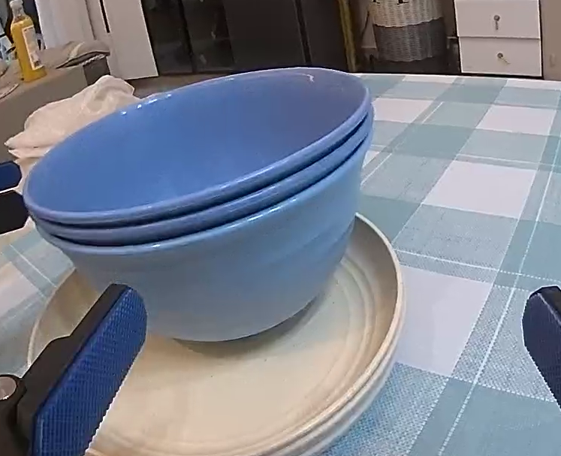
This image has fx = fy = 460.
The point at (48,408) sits 0.077 metres from the camera.
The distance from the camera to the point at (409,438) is 0.205 metres.
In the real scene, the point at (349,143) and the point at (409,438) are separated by 0.145 metres, point to point.
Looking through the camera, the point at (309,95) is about 0.266 metres away.
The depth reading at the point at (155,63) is 3.216 metres.
